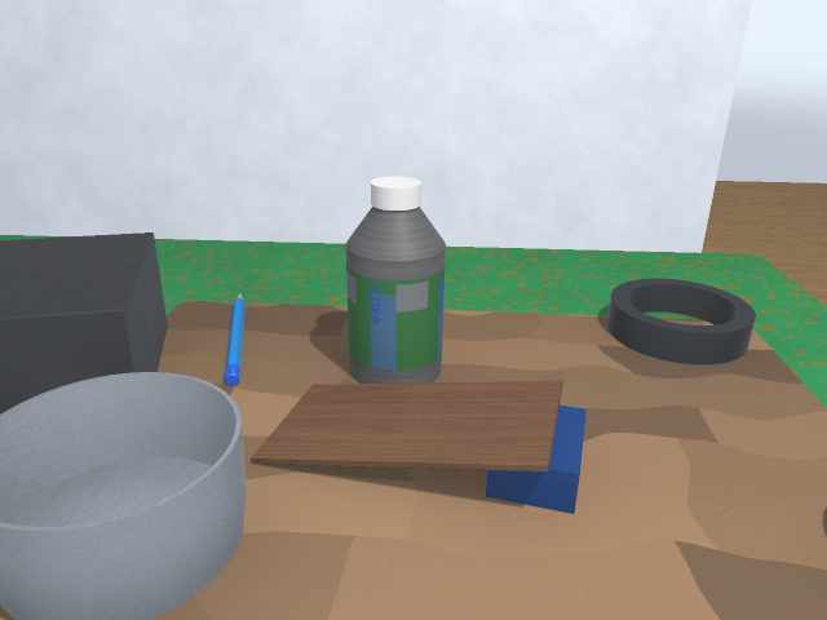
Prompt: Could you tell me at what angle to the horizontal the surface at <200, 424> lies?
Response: around 88°

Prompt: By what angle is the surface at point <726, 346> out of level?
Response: around 90°

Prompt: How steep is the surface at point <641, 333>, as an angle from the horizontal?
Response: around 90°

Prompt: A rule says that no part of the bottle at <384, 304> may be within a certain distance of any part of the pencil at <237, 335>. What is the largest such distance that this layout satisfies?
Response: around 7.0 centimeters

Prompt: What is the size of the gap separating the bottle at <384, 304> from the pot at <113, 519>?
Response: around 11.2 centimeters

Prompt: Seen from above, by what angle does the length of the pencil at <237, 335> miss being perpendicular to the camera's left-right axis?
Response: around 12°

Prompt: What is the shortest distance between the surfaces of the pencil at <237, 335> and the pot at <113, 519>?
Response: around 7.9 centimeters

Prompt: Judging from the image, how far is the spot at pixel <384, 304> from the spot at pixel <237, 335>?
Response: around 13.0 centimeters

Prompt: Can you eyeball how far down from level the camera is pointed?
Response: around 24°

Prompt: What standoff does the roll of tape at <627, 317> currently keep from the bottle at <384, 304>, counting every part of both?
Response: around 13.6 centimeters

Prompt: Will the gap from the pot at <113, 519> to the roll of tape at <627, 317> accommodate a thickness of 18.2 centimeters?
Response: yep

